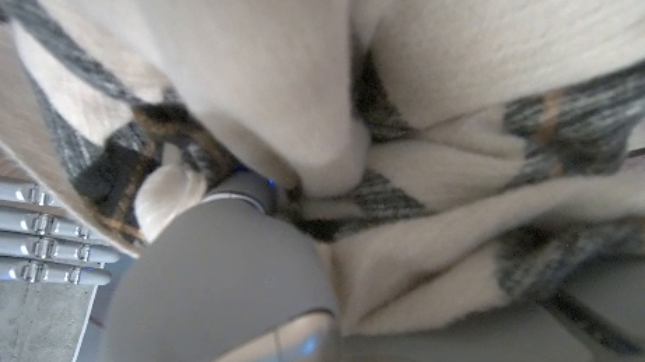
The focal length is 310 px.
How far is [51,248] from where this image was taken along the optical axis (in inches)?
10.73

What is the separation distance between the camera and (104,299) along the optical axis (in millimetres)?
666

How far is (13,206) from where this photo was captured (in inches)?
10.51

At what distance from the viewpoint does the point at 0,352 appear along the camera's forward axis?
2.021 feet

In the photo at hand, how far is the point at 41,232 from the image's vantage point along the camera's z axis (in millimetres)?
272

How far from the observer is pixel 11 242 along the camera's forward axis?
0.856 feet

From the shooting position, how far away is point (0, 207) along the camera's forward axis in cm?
26.0
